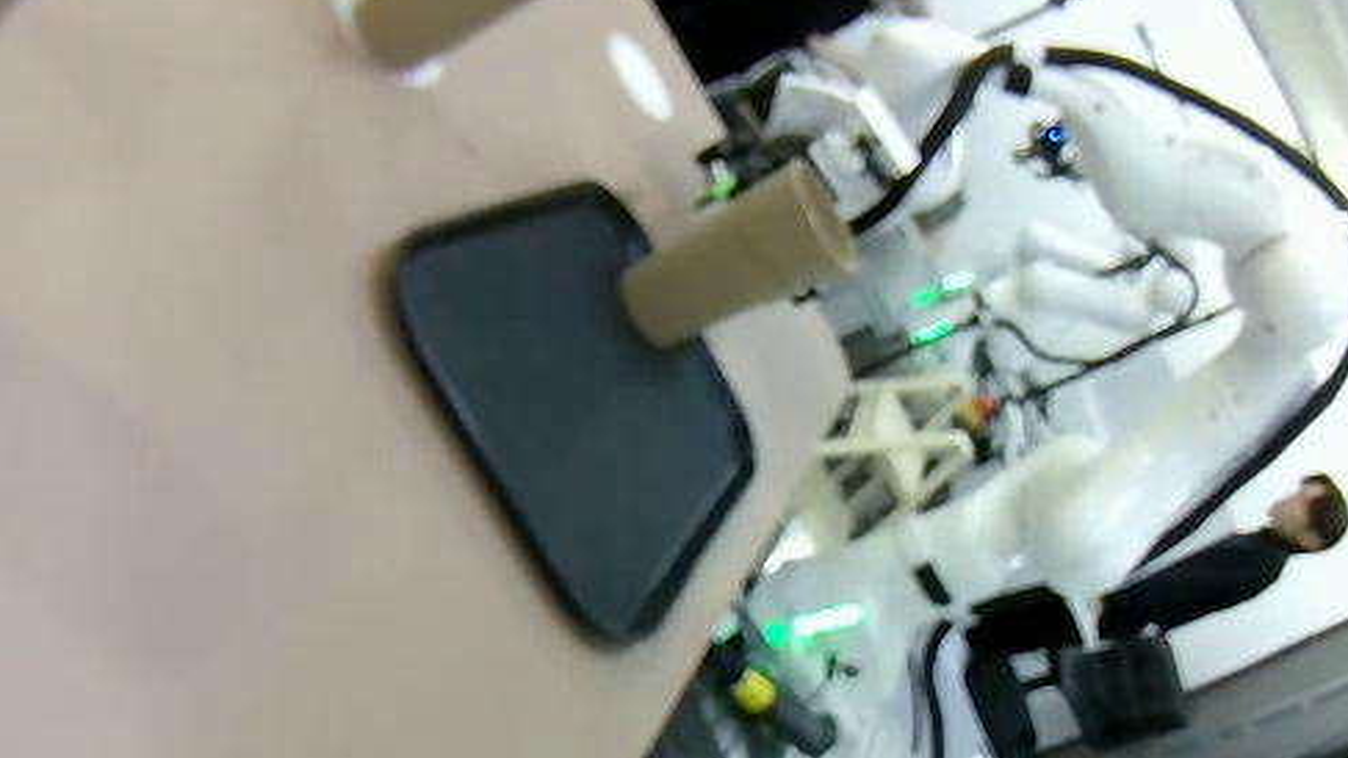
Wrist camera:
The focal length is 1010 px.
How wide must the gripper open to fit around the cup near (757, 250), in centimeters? Somewhere near 7.1 cm.
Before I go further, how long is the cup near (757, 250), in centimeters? Probably 16.5 cm.
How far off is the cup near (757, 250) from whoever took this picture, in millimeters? Somewhere near 680 mm.
